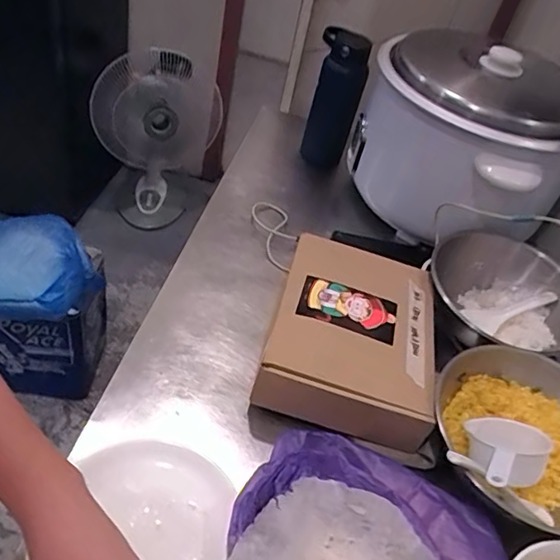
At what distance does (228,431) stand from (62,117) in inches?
58.15

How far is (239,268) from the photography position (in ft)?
2.74

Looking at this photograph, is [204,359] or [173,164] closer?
[204,359]

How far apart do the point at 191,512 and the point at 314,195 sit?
70.4cm

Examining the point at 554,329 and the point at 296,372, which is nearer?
the point at 296,372

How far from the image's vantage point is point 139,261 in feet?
6.17

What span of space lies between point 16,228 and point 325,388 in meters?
0.95

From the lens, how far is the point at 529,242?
81.9 centimetres

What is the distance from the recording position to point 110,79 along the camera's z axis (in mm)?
1833

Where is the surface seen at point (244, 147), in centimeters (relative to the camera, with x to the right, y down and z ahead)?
(-9.0, -33.2, 136.8)

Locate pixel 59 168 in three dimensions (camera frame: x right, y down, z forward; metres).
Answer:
(-0.759, -0.383, 1.883)

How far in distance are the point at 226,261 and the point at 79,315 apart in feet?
1.92

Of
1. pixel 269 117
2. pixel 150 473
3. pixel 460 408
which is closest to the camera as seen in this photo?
pixel 150 473

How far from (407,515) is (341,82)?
73.2cm

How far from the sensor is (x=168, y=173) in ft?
6.77

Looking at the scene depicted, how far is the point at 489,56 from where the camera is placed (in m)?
0.81

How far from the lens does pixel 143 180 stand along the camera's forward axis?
6.787 ft

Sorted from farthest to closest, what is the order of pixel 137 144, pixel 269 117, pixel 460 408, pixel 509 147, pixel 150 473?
1. pixel 137 144
2. pixel 269 117
3. pixel 509 147
4. pixel 460 408
5. pixel 150 473

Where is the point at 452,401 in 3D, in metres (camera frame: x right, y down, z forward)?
(0.216, 0.153, 0.687)

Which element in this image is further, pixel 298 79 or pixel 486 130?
pixel 298 79

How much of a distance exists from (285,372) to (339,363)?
0.06m

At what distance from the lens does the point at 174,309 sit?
0.74 meters

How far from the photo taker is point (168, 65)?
6.037 ft
